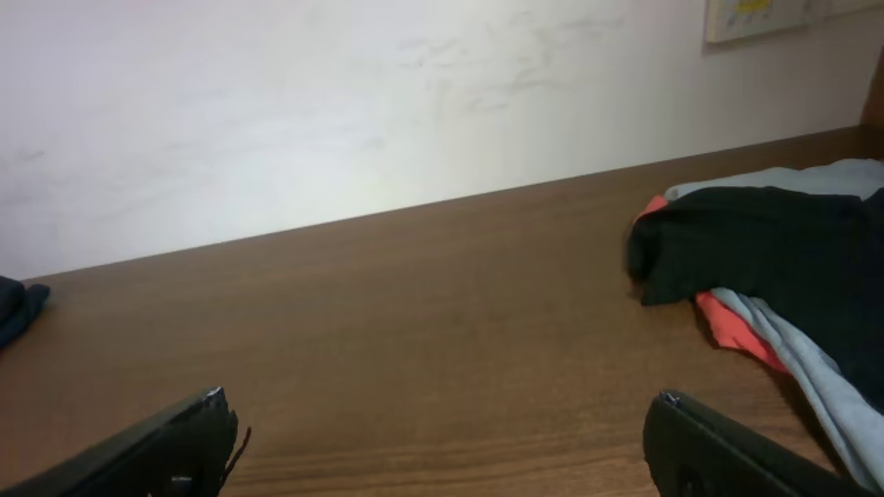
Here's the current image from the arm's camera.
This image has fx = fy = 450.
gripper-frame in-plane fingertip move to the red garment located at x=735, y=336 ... right: 20.2 cm, down: 11.0 cm
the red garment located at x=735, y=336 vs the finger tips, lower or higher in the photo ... higher
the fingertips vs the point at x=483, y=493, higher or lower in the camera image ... higher
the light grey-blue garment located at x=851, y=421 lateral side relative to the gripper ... right
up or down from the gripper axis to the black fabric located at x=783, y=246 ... down
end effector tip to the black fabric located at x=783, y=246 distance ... 36.1 cm
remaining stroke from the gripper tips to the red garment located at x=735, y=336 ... 18.0 cm
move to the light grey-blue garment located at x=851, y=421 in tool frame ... right: 21.4 cm, down: 10.7 cm, forward: 10.2 cm
